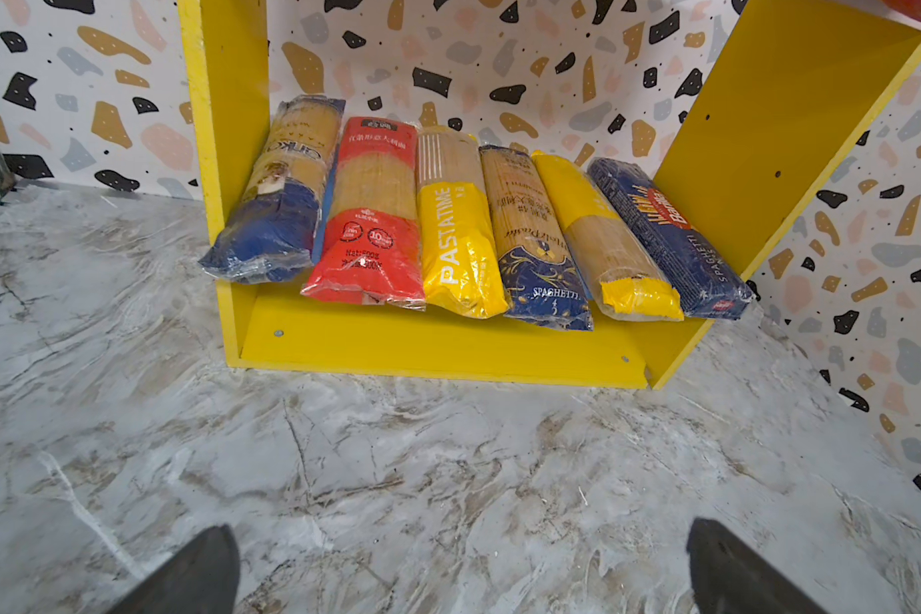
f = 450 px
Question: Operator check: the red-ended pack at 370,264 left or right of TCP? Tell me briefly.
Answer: My answer: left.

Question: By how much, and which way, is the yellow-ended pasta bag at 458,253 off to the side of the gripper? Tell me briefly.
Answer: My estimate is 2 mm left.

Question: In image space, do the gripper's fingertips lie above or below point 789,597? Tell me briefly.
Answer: The gripper's fingertips appear above point 789,597 in the shot.

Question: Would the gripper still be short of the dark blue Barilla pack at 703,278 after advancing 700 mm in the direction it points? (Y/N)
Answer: N

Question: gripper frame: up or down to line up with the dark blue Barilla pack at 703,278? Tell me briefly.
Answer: It's down in the gripper's frame.

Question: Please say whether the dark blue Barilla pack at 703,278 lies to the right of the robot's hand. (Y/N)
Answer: Y

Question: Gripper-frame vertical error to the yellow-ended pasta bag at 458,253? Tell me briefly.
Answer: Move 45 mm down.

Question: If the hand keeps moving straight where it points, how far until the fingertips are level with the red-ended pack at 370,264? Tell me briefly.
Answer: Roughly 248 mm ahead of the tips.

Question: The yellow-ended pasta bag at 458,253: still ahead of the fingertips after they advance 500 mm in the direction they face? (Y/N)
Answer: N

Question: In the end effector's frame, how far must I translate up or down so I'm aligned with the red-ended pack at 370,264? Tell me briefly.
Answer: The gripper should go 40 mm down.

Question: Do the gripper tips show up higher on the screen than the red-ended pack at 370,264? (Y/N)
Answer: N.

